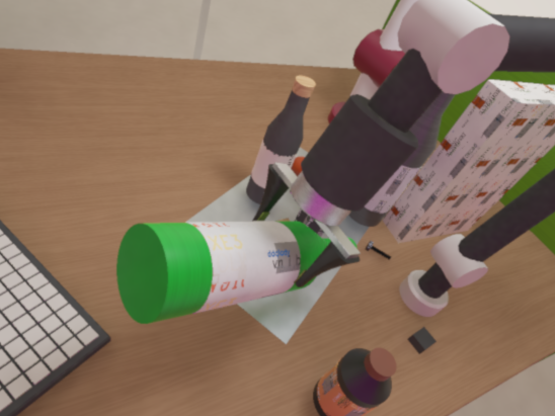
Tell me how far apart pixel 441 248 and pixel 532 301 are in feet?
1.001

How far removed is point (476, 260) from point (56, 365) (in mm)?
537

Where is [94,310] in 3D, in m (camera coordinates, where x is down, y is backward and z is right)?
(0.126, -0.472, -0.225)

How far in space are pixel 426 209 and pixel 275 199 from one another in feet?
1.189

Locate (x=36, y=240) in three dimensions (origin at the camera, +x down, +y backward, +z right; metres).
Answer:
(0.043, -0.510, -0.322)

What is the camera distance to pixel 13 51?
2.524 feet

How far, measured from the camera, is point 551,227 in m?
0.855

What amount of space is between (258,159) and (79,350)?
0.371 m

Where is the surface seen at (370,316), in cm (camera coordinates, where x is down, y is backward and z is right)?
(16.5, -59.4, 14.1)

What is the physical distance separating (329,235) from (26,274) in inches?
14.55

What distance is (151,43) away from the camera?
239.0cm

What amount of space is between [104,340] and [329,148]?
33.6 cm

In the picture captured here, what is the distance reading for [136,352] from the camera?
0.454 m

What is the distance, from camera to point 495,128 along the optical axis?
0.545 metres

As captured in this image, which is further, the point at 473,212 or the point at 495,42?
the point at 473,212

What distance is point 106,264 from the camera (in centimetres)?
51.8

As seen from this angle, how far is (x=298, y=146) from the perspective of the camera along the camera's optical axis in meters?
0.606

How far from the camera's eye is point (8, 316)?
1.384ft

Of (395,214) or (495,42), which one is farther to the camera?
(395,214)

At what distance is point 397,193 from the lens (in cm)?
67.5
